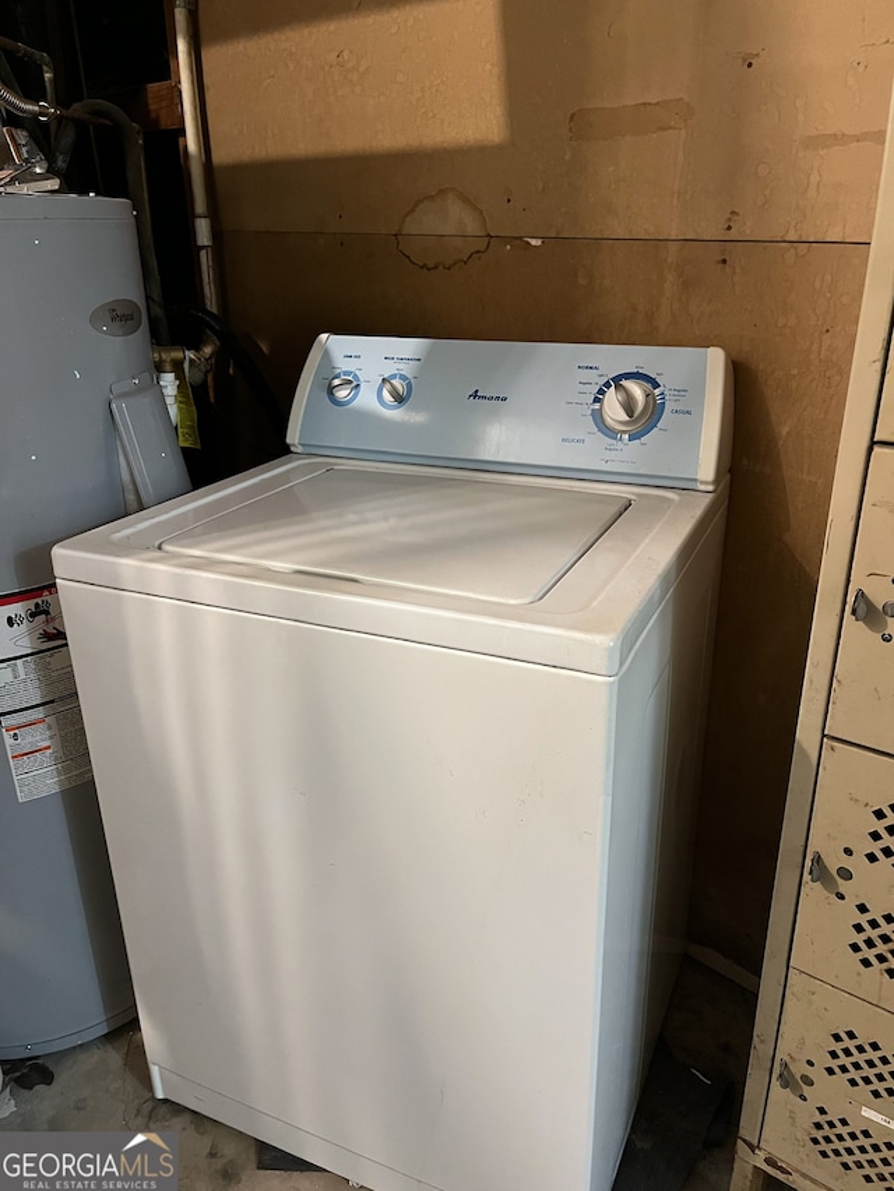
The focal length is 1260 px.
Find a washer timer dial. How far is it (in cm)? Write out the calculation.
Position in the image: (627, 405)
Endpoints: (594, 422), (662, 388)
Size in the image = √((662 - 594)² + (422 - 388)²) = 76 px
Real size ≈ 10.4 cm
Depth = focal length × real size / size in the image = 1260 × 10.4 / 76 = 172.4 cm
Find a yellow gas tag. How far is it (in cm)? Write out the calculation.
Position in the image: (186, 409)
Endpoints: (179, 360), (190, 446)
Size in the image = √((190 - 179)² + (446 - 360)²) = 87 px
Real size ≈ 13.4 cm
Depth = focal length × real size / size in the image = 1260 × 13.4 / 87 = 194.1 cm
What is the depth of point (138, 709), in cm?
155.4
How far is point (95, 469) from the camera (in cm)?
171.4
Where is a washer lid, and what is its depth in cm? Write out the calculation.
Position in the image: (411, 534)
Endpoints: (168, 538), (599, 534)
Size in the image = √((599 - 168)² + (538 - 534)²) = 431 px
Real size ≈ 53.6 cm
Depth = focal length × real size / size in the image = 1260 × 53.6 / 431 = 156.7 cm
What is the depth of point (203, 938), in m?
1.661
